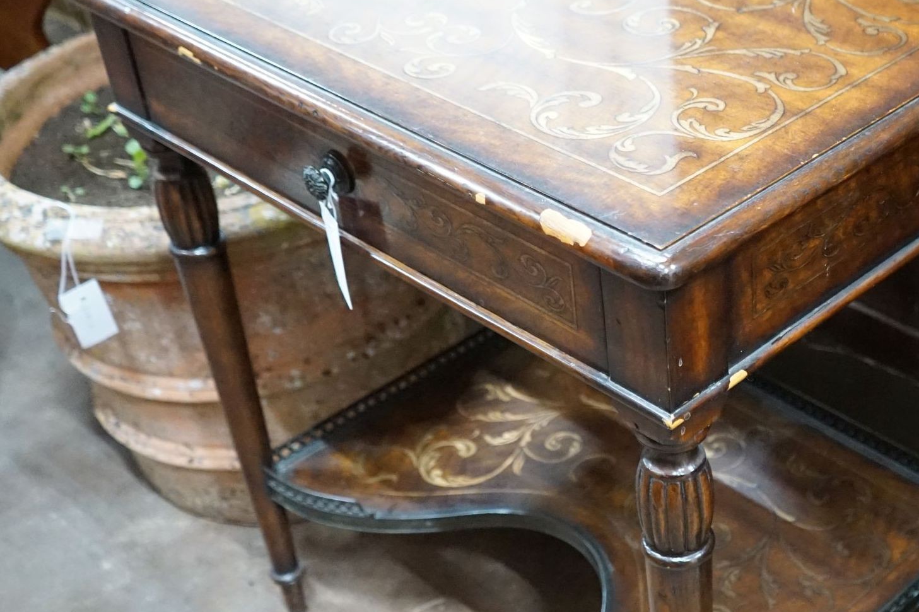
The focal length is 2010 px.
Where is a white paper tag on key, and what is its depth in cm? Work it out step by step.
Pixel: (335, 243)
Edge pixels: (328, 189), (351, 311)
Size in pixels = sqrt((351 - 328)^2 + (311 - 189)^2) = 124 px
Real size ≈ 8.4 cm
Depth = focal length * real size / size in pixels = 2010 * 8.4 / 124 = 136.2 cm
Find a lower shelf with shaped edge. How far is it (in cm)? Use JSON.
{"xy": [576, 484], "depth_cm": 170.9}
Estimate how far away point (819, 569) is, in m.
1.62
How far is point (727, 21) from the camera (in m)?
1.34
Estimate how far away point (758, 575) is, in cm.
162.8
